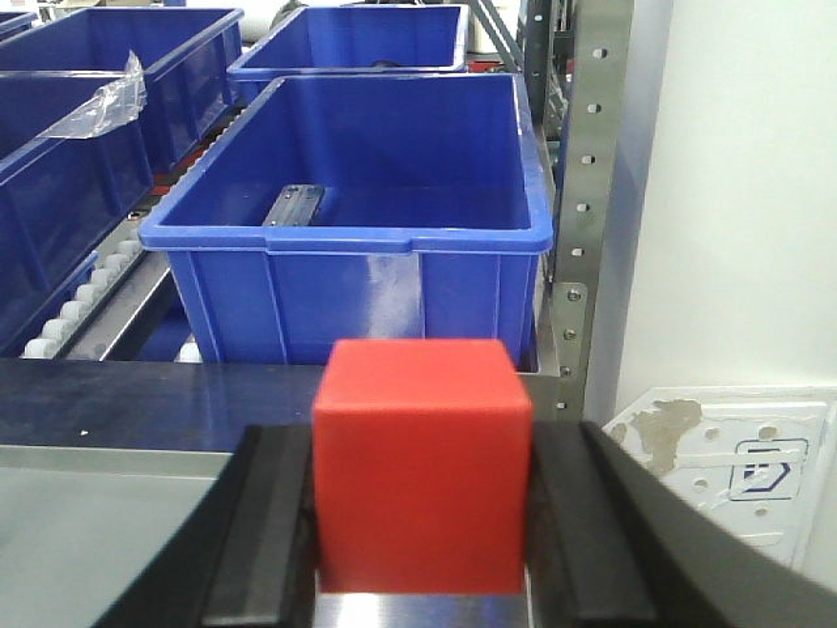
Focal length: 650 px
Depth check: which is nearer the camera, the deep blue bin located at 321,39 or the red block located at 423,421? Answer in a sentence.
Looking at the deep blue bin located at 321,39 and the red block located at 423,421, the camera sits closer to the red block.

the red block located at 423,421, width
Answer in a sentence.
The real width of the red block located at 423,421 is roughly 32 mm.

